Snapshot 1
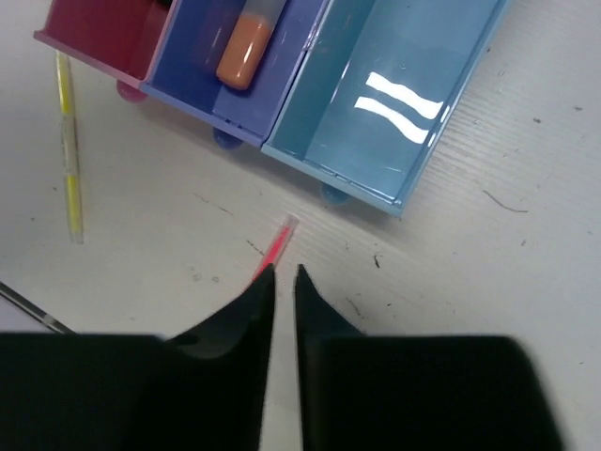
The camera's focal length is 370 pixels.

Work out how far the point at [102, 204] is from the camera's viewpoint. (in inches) ~11.4 inches
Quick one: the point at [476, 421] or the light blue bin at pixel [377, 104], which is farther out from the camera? The light blue bin at pixel [377, 104]
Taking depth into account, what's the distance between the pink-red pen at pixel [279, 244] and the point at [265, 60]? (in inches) ~5.0 inches
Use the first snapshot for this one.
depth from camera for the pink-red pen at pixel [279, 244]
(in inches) ~10.2 inches
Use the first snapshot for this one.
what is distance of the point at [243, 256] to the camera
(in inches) ~10.5 inches
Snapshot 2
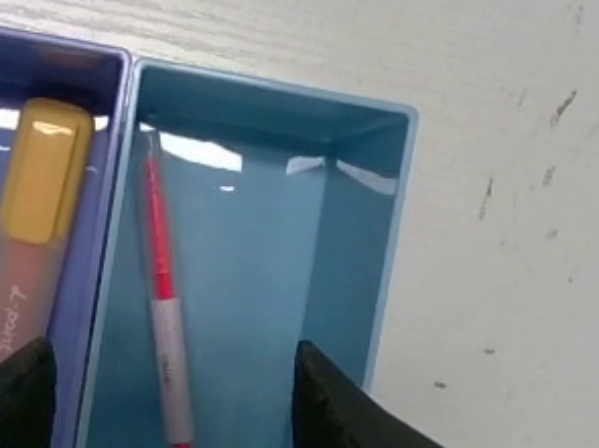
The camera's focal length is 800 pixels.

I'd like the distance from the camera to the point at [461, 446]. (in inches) ~11.5 inches
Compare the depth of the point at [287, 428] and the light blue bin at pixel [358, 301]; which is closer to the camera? The light blue bin at pixel [358, 301]
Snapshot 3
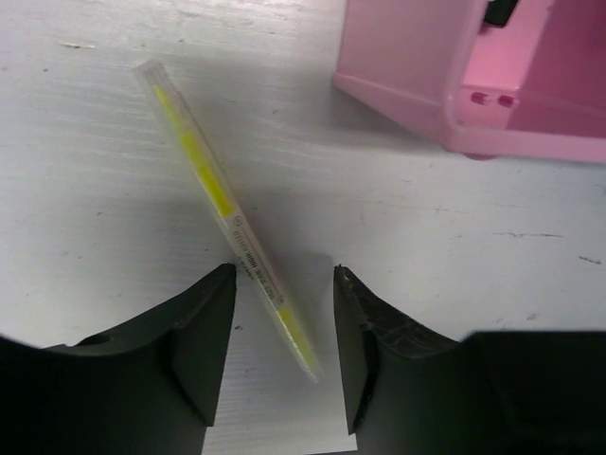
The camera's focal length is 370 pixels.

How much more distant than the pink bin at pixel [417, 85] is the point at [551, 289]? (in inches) ~4.8 inches
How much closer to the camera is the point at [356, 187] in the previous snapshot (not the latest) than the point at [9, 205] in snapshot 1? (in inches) 2.6 inches
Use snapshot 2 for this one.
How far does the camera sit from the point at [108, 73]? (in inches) ~8.2 inches
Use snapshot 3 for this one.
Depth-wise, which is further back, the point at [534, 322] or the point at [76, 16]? The point at [534, 322]
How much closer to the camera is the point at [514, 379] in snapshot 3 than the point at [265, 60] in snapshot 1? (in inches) 8.5 inches
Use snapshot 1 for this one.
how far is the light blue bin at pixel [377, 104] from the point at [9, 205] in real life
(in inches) ~12.3 inches
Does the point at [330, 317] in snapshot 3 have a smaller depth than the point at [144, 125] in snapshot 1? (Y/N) Y
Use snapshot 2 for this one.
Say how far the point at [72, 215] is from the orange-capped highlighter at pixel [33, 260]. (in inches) ~0.7 inches
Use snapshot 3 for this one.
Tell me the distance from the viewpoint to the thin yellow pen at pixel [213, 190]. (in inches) ~5.2 inches
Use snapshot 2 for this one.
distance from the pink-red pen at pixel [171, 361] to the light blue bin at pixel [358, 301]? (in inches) ~2.9 inches
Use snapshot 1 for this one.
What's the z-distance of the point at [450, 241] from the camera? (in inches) ~9.2 inches
